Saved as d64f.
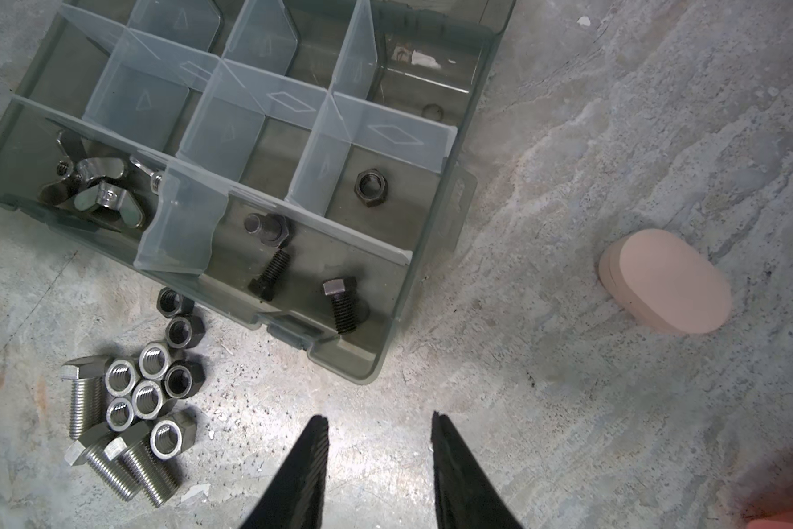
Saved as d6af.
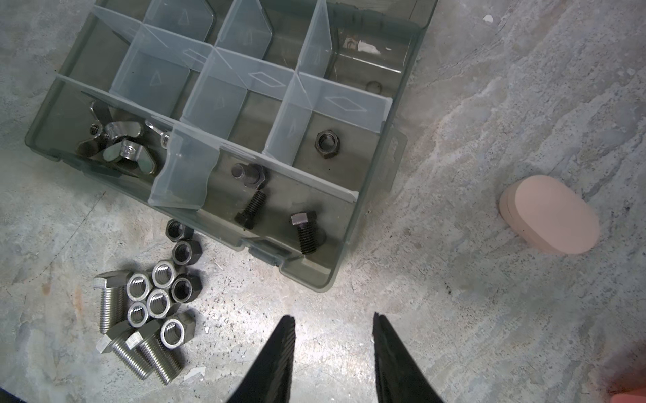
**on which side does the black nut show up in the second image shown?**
left

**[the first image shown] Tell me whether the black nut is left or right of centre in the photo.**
left

